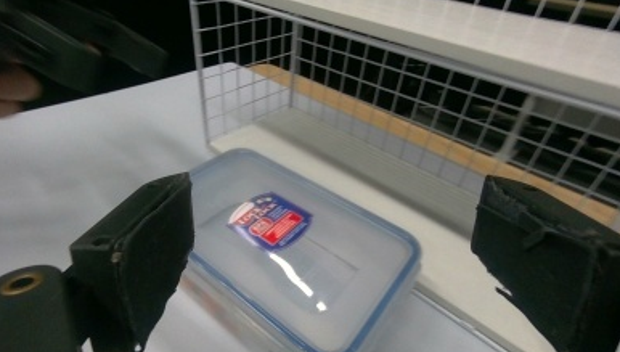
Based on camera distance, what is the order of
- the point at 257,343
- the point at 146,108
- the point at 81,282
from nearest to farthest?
the point at 81,282
the point at 257,343
the point at 146,108

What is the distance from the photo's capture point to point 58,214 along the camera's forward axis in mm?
329

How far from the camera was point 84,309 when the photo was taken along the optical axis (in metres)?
0.061

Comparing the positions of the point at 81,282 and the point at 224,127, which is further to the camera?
the point at 224,127

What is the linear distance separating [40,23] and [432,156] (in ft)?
1.355

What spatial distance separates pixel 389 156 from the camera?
445 mm

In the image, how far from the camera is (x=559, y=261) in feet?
0.224

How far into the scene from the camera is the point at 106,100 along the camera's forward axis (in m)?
0.521

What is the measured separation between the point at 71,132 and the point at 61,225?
180 mm

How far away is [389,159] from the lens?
43.9 cm

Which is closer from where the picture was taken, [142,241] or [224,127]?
[142,241]

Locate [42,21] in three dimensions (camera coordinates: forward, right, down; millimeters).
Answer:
(174, -138, -79)

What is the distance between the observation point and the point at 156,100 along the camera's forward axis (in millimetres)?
538

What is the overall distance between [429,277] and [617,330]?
0.808ft

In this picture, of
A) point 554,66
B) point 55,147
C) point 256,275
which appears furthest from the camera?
point 55,147

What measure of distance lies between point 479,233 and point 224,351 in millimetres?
216

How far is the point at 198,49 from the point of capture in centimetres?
36.7

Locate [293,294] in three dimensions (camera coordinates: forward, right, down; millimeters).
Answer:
(209, -10, 71)

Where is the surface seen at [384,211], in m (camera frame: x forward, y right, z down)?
(0.361, 0.076, 0.036)

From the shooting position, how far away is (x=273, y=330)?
0.636 ft

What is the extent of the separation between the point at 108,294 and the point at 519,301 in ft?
0.279

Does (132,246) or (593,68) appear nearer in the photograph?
(132,246)

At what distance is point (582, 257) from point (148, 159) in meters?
0.427
